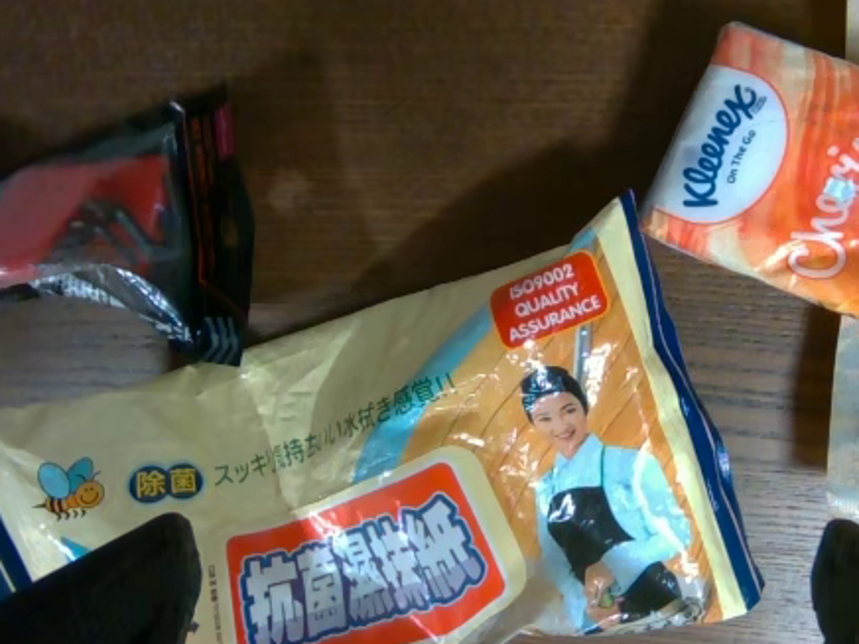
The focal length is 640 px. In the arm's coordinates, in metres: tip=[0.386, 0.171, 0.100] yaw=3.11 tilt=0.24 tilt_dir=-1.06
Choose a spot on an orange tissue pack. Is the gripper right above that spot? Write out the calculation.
Orange tissue pack: at (846, 172)
Spot straight below the gripper: (539, 388)
Gap right in the image ≈ 0.069 m
Gap up in the image ≈ 0.055 m
Image right, in the arm's axes = (cos(yaw), sin(yaw)) = (cos(3.11), sin(3.11)) = (-1.000, 0.032)
Image up, in the arm's axes = (-sin(yaw), cos(yaw)) = (-0.032, -1.000)
Move = gap right × image right + gap up × image up = 0.069 × (-1.000, 0.032) + 0.055 × (-0.032, -1.000) = (-0.071, -0.053) m
New position = tip + move = (0.386, 0.171) + (-0.071, -0.053) = (0.315, 0.118) m
Distance to move = √((-0.071)² + (-0.053)²) = 0.089 m
Lined up (within 0.02 m)? 0.089 ≥ 0.02, so no
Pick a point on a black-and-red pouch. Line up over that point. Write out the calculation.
Black-and-red pouch: at (75, 231)
Spot straight below the gripper: (539, 388)
Gap right in the image ≈ -0.131 m
Gap up in the image ≈ 0.038 m
Image right, in the arm's axes = (cos(yaw), sin(yaw)) = (cos(3.11), sin(3.11)) = (-1.000, 0.032)
Image up, in the arm's axes = (-sin(yaw), cos(yaw)) = (-0.032, -1.000)
Move = gap right × image right + gap up × image up = -0.131 × (-1.000, 0.032) + 0.038 × (-0.032, -1.000) = (0.130, -0.042) m
New position = tip + move = (0.386, 0.171) + (0.130, -0.042) = (0.516, 0.129) m
Distance to move = √(0.130² + (-0.042)²) = 0.137 m
Already lined up (within 0.02 m)? 0.137 ≥ 0.02, so no
